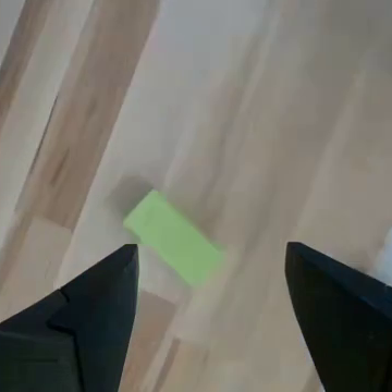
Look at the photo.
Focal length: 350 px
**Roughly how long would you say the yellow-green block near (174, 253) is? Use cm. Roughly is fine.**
6 cm

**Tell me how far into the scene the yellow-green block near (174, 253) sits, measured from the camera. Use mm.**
221 mm

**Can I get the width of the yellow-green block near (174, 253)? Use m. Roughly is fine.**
0.03 m

